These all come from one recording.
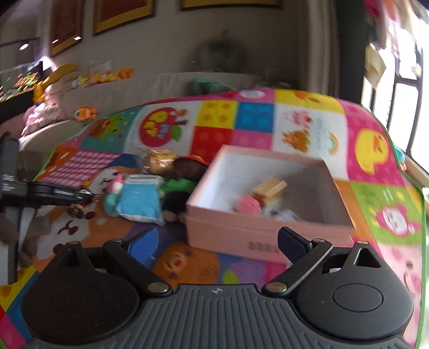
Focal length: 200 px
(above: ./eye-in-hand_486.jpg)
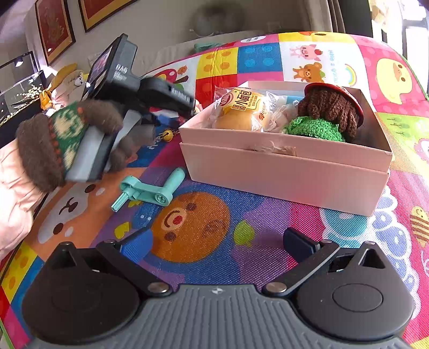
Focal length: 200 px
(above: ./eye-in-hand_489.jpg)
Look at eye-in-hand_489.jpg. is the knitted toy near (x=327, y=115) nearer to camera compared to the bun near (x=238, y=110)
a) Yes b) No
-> a
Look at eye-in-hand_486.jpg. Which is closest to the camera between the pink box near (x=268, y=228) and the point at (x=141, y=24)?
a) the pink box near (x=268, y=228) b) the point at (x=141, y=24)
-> a
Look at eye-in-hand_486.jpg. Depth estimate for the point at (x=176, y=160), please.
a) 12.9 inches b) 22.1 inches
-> a
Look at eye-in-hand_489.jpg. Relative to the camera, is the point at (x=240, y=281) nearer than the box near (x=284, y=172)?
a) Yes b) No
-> a
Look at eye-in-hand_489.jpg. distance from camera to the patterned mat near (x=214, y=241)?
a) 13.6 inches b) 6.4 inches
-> b
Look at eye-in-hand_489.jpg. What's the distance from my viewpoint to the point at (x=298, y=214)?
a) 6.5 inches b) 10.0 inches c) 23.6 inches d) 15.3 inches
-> a
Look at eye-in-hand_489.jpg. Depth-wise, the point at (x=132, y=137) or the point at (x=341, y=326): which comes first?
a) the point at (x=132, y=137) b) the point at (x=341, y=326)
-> b
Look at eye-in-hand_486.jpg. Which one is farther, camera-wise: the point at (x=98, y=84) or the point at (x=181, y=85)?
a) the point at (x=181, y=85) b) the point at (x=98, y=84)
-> b
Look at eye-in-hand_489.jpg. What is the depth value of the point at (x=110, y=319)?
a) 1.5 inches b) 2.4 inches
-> a
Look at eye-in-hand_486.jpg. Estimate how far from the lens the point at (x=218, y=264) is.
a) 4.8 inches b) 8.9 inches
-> b
